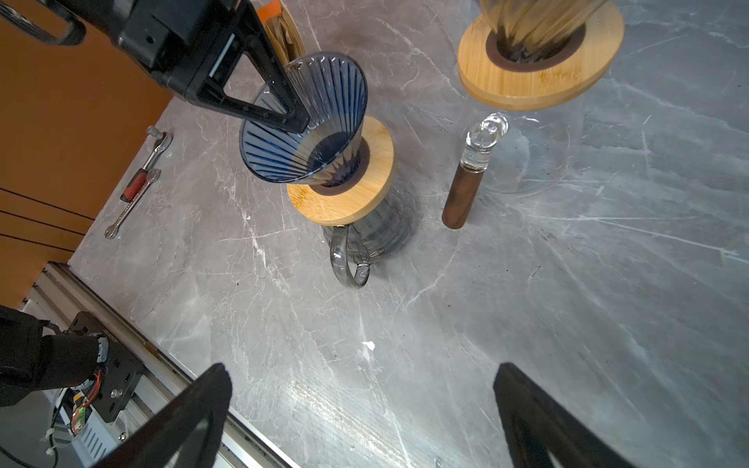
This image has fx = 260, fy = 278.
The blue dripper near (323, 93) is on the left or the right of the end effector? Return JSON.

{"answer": "left"}

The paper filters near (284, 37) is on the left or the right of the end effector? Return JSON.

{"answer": "left"}

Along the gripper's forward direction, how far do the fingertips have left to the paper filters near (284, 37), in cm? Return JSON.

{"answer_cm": 37.4}

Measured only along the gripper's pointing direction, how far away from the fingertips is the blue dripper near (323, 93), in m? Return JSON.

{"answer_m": 0.166}

